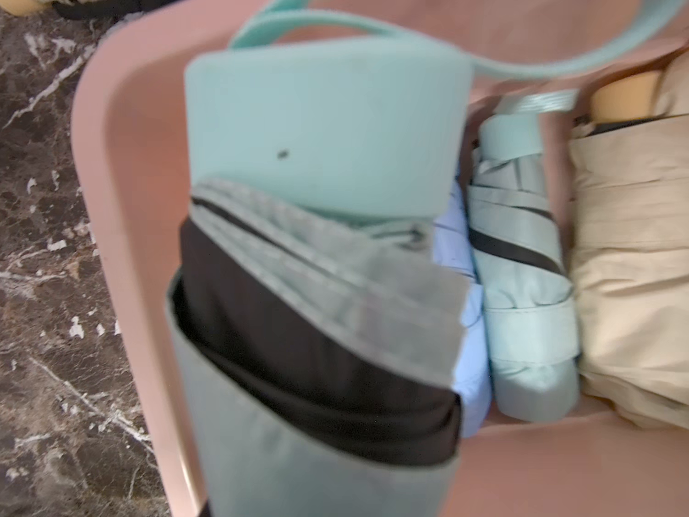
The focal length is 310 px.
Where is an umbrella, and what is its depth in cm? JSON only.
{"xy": [513, 230], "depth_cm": 16.2}
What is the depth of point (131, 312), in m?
0.10
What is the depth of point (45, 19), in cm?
23.4
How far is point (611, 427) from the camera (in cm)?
17.4
